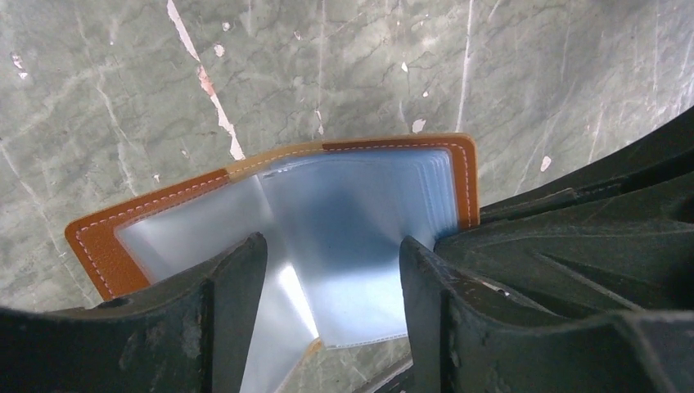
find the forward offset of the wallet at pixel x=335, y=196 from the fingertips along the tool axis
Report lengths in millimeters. approx. 7 millimeters
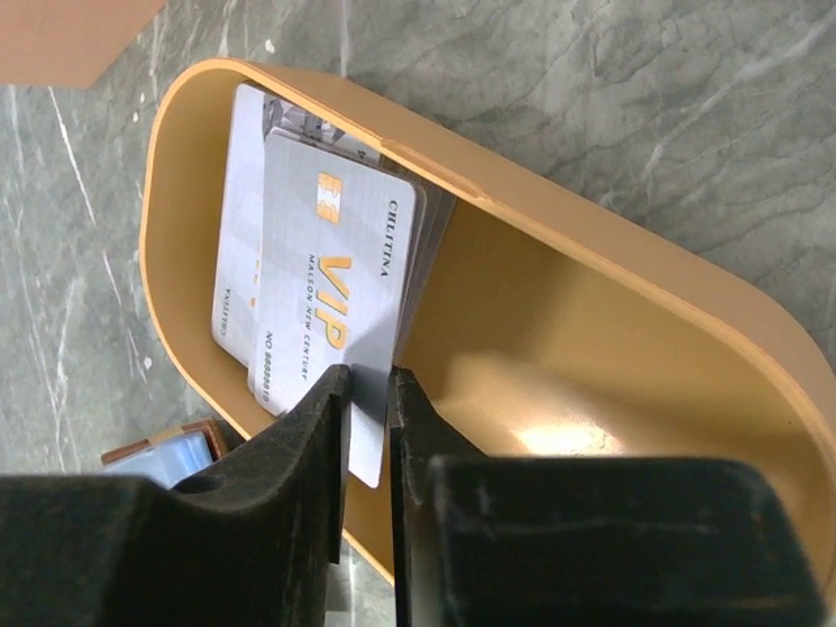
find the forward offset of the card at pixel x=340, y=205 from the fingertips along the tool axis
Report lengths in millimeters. approx. 27 millimeters
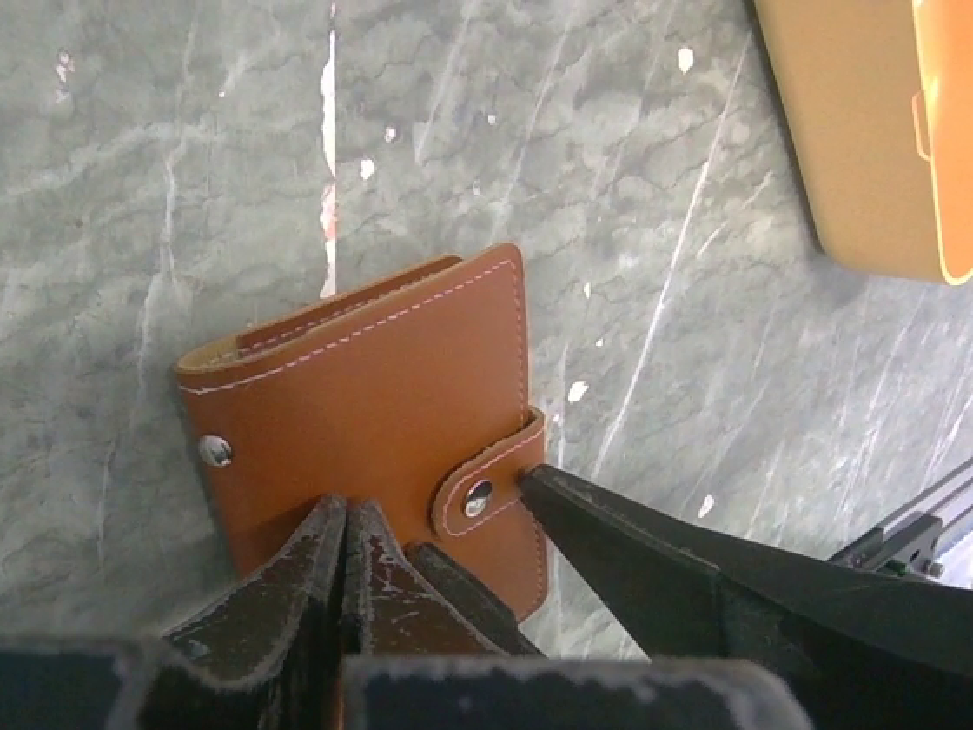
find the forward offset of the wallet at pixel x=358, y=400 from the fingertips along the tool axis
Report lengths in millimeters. approx. 14 millimeters
